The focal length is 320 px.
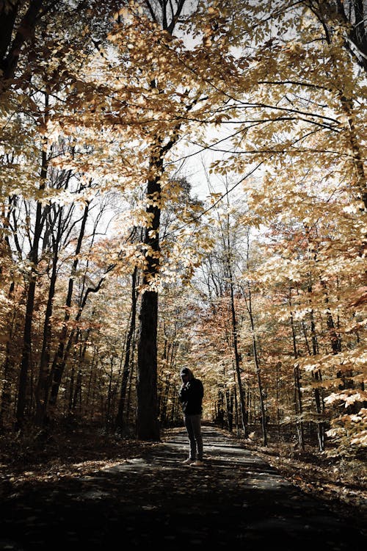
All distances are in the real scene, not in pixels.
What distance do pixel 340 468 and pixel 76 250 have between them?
14.2 m

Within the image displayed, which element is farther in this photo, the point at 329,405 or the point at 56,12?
the point at 329,405

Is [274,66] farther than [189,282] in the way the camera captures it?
No

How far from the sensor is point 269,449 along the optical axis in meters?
12.8

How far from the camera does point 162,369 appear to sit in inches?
892

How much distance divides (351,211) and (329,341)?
40.9 feet

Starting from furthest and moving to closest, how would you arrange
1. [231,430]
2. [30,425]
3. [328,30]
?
[231,430] → [30,425] → [328,30]

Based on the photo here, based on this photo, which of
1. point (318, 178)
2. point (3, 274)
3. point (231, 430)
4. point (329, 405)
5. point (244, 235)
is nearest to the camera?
point (318, 178)

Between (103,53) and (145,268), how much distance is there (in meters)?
5.41

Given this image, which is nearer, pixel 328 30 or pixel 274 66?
pixel 274 66

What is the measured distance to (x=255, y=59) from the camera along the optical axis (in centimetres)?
433

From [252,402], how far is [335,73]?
143 feet

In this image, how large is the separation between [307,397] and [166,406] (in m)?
16.2

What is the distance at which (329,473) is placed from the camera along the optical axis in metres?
8.20

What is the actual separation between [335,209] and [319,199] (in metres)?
0.60

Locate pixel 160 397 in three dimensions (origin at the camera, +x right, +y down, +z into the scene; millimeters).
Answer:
(-1907, 10078, 26422)

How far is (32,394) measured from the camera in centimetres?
1509

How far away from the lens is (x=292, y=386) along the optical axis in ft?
60.3

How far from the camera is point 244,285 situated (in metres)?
16.0

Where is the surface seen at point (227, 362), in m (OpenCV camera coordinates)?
(2.57, 5.04, 18.58)

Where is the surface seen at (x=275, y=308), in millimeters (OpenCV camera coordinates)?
(1758, 637, 6113)

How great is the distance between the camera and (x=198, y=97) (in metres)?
4.78

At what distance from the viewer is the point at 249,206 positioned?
6391mm
